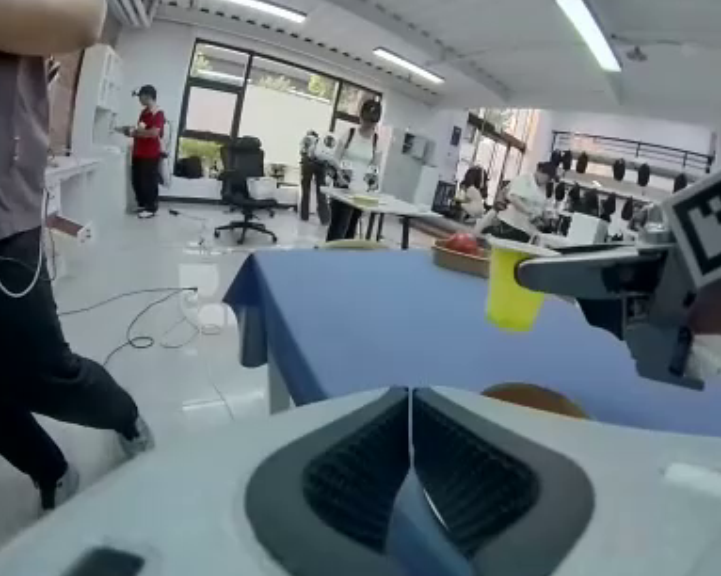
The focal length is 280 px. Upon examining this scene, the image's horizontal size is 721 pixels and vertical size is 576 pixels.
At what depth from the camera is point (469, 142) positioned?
15.045 ft

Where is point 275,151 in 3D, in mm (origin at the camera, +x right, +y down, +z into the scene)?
(-1454, -2204, 4338)

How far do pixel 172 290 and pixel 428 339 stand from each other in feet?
6.431

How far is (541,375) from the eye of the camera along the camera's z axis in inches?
12.53

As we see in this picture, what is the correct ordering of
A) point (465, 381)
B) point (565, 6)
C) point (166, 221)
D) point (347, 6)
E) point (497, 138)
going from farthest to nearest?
1. point (497, 138)
2. point (166, 221)
3. point (347, 6)
4. point (565, 6)
5. point (465, 381)

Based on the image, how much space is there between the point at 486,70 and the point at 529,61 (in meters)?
0.809

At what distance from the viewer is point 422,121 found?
189.19 inches

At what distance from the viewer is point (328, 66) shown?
396.6cm

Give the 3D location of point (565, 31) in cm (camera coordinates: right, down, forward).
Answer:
(192.9, -248.7, 163.1)

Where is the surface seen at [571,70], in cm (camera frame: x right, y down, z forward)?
(252.0, -263.8, 225.9)

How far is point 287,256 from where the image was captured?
0.569 metres

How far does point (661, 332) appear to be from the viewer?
140mm

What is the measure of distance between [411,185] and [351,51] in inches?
104.19

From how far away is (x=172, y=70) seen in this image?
2990mm

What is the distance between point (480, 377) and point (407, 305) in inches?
7.03

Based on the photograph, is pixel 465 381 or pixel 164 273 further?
pixel 164 273

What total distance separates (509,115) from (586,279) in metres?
5.649

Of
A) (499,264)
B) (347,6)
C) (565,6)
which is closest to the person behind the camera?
(499,264)

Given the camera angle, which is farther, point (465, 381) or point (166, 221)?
point (166, 221)

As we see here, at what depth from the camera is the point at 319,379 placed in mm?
279

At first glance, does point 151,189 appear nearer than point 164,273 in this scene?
No

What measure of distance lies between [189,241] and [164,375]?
179.8 cm

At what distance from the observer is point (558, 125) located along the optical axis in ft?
13.000
